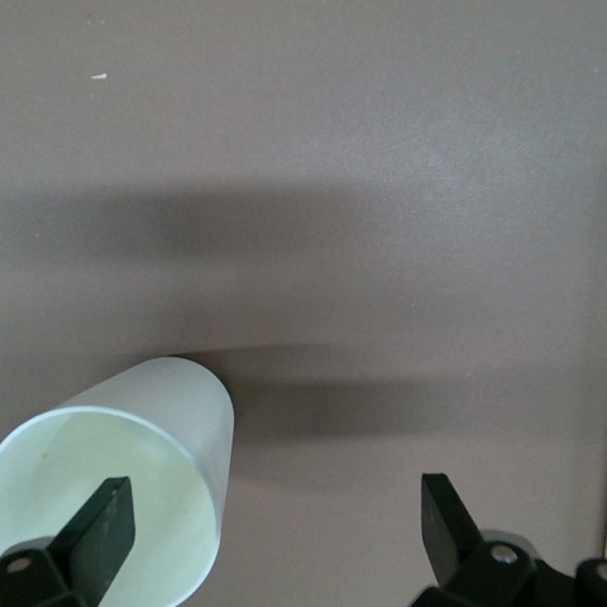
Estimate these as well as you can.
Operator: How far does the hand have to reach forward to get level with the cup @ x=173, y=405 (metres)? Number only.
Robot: 0.005
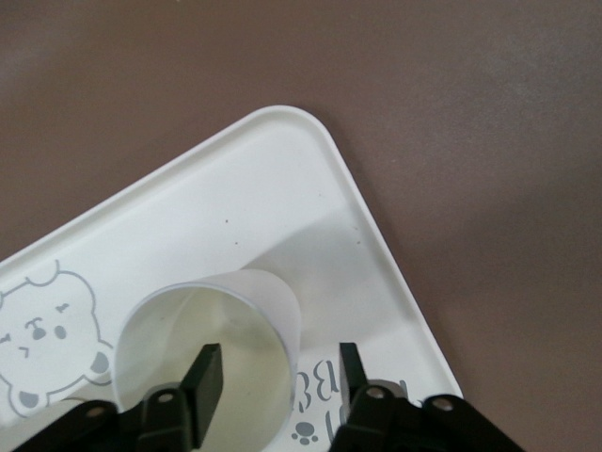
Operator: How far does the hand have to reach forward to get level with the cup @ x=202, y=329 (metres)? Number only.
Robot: 0.048
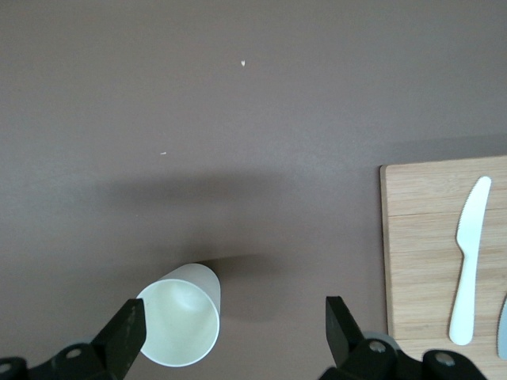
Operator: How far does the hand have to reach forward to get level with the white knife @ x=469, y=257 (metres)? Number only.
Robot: 0.137
